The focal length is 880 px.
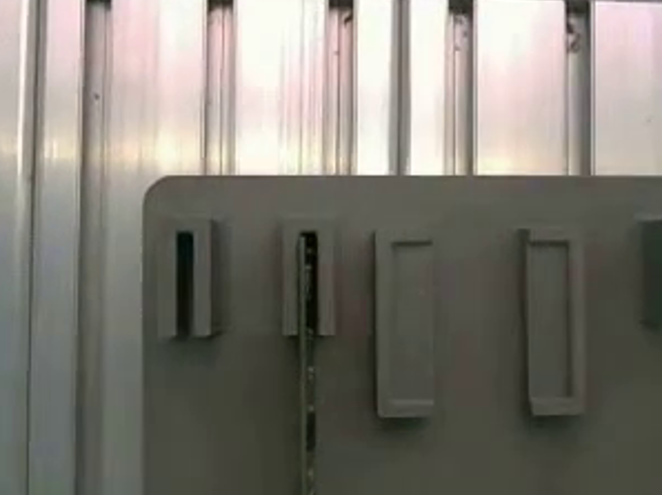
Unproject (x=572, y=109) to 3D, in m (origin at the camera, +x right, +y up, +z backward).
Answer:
(0.081, 0.046, -0.295)

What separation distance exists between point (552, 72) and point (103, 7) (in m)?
0.152

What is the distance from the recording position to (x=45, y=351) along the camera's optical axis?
0.285m

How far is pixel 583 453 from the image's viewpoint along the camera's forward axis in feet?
0.917

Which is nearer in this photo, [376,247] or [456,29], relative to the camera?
[376,247]

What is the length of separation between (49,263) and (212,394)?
68 millimetres

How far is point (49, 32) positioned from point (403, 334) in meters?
0.151

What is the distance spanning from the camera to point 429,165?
11.40 inches

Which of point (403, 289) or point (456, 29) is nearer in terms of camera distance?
point (403, 289)

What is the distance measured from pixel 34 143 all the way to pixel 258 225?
0.080 m

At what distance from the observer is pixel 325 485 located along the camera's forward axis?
0.277 meters

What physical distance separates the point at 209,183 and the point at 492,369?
10.7 cm

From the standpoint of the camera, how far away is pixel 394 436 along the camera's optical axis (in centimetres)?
27.8

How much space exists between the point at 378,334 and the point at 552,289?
0.056 meters

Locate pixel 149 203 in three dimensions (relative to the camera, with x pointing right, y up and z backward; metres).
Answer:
(-0.057, 0.014, -0.281)

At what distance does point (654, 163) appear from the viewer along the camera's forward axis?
292 millimetres

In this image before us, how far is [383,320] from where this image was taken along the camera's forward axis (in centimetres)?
27.0

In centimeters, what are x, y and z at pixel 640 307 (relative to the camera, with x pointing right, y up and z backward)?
(10.0, -1.9, -28.2)

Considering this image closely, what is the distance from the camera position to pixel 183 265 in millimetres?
268

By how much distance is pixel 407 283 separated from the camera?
272mm
